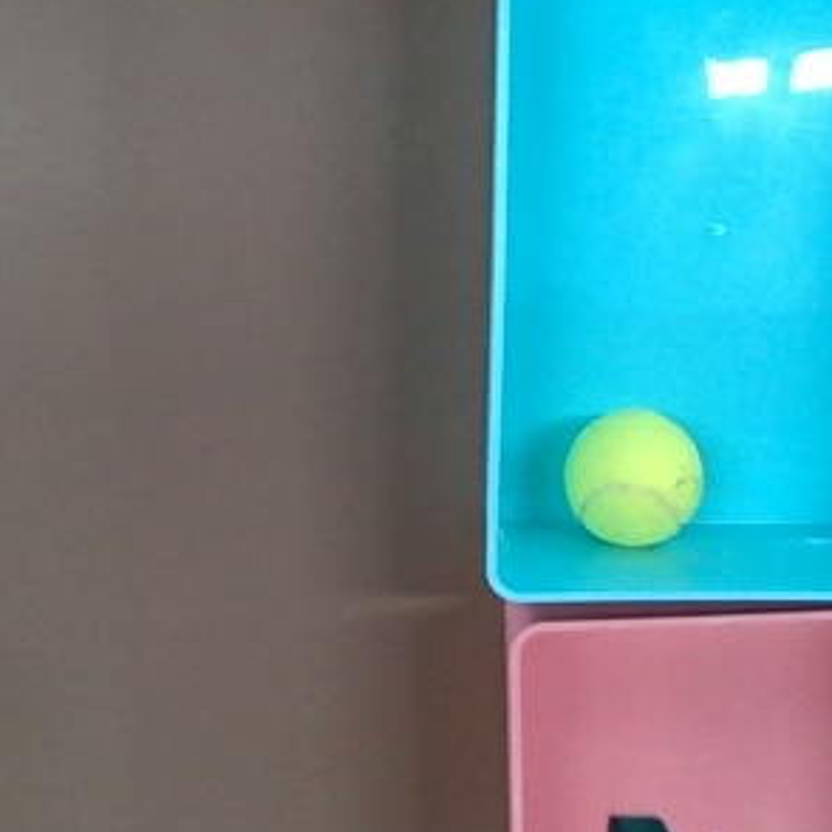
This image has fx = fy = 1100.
Measure the yellow-green tennis ball located at (x=632, y=465) to the blue bin located at (x=796, y=41), straight line. Use a full sentence.
The yellow-green tennis ball located at (x=632, y=465) and the blue bin located at (x=796, y=41) are 22.9 cm apart.

Test: the yellow-green tennis ball width greater than 12 cm? (Y/N)
N

